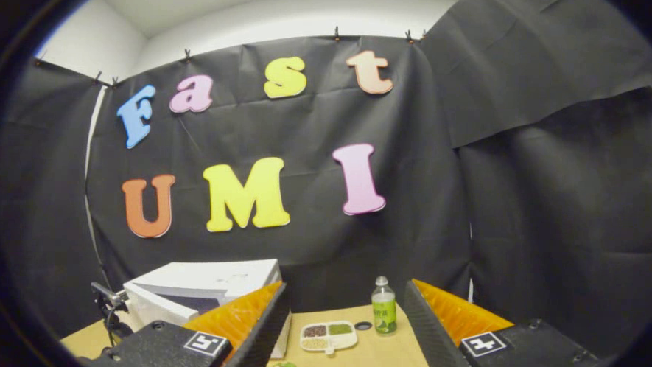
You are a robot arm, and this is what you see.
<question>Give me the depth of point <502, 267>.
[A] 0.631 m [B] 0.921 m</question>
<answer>[A] 0.631 m</answer>
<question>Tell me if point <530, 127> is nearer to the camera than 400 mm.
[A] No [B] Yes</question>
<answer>[A] No</answer>
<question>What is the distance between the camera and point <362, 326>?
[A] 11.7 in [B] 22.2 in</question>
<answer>[B] 22.2 in</answer>
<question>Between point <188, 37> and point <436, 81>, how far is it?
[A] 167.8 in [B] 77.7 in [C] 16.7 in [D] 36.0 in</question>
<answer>[B] 77.7 in</answer>
